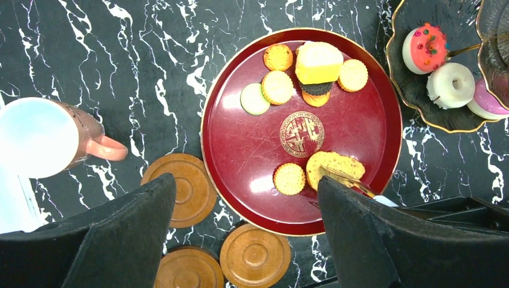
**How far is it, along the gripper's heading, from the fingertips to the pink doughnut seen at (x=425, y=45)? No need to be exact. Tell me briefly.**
0.27 meters forward.

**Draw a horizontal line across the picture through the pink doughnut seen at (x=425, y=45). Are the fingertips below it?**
Yes.

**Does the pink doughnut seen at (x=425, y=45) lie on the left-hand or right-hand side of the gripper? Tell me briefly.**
Right, that's it.

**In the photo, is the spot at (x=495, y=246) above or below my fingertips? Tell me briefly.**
In the photo, the spot at (x=495, y=246) is below the fingertips.

